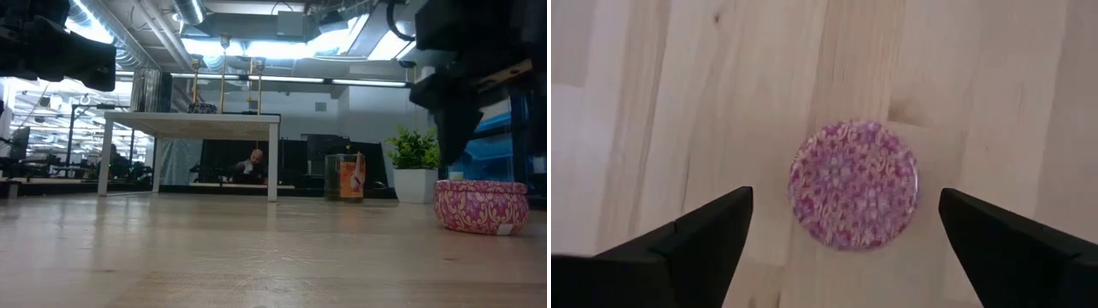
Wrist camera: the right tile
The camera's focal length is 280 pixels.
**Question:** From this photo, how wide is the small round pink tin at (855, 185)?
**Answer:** 5.7cm

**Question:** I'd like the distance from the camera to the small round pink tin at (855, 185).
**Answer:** 12.3cm

